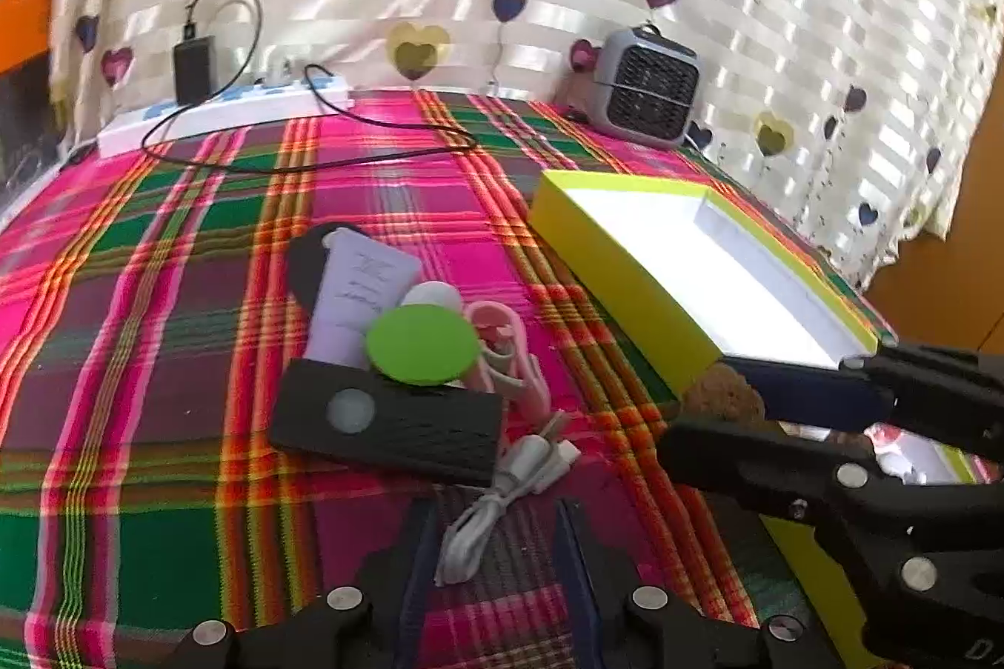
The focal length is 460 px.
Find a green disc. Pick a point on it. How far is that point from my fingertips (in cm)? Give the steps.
Where the fingertips would meet: at (495, 515), depth ≈ 13.1 cm
Green disc: at (420, 344), depth ≈ 13.1 cm
Ahead = object depth − fingertip depth = 13.1 − 13.1 = 0.0 cm
Right of the fingertips ≈ -2.2 cm
Down from the fingertips ≈ -5.0 cm
Total distance = √(ahead² + right² + down²) = √(0.0² + (-2.2)² + (-5.0)²) = 5.5 cm
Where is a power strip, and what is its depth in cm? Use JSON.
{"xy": [247, 104], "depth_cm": 30.2}
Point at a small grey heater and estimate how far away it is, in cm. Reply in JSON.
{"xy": [646, 77], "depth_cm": 37.3}
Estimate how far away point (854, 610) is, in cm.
10.8
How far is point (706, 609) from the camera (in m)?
0.122
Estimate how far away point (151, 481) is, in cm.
11.3
